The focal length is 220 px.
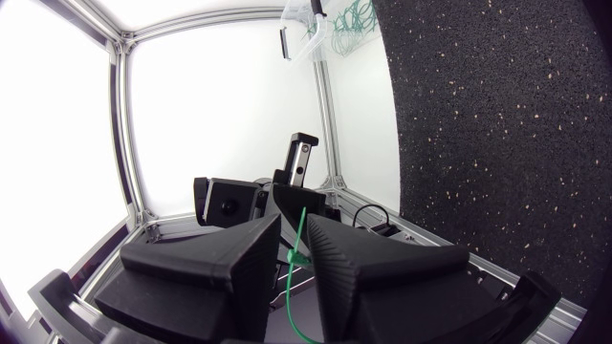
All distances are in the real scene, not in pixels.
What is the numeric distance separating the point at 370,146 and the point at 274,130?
0.342 meters

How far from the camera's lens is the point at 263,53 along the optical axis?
2.360 ft

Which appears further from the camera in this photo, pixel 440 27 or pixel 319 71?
pixel 319 71

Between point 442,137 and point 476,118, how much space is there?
8.5 centimetres

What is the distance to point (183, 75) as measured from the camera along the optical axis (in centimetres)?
65.3

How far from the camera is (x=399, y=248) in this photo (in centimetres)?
4.9

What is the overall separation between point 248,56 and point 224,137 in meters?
0.303

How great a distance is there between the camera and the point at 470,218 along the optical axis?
273mm

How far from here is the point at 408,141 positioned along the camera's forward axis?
0.414 m

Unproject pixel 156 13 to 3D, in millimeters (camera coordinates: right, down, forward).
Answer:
(-491, -515, 507)

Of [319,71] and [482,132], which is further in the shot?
[319,71]

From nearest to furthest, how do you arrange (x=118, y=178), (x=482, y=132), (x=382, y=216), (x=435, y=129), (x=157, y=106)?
(x=482, y=132), (x=435, y=129), (x=382, y=216), (x=118, y=178), (x=157, y=106)

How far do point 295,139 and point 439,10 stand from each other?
1.119 ft

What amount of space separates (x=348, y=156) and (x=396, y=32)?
1.465ft

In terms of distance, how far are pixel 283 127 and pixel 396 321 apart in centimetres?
75.8

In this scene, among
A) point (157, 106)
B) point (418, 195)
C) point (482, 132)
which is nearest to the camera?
point (482, 132)

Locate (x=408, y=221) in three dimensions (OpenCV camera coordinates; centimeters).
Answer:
(26.0, 14.0, 44.5)

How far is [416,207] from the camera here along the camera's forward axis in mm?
416

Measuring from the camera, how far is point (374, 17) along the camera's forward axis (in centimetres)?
41.1

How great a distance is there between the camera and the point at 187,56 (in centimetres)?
64.8

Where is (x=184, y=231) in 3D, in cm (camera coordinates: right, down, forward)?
(-40.7, 25.5, 68.1)

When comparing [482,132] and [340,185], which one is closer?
[482,132]

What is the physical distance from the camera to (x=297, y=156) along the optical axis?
0.629 feet
